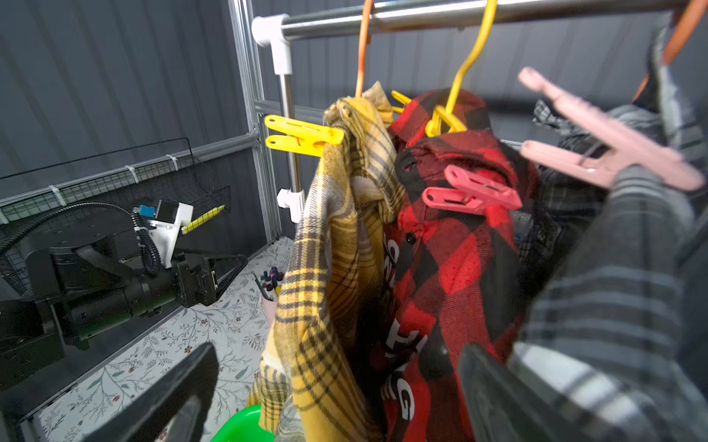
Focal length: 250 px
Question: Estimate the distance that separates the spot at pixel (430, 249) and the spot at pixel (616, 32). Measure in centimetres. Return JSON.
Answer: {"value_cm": 41.0}

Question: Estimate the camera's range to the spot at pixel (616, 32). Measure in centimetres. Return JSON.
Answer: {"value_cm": 33.3}

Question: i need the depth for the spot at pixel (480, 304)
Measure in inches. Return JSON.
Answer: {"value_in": 5.7}

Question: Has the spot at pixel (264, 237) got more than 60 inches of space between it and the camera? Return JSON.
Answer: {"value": false}

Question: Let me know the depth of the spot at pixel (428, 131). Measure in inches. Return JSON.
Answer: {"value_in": 9.5}

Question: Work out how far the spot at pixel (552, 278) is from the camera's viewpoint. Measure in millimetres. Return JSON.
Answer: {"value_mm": 106}

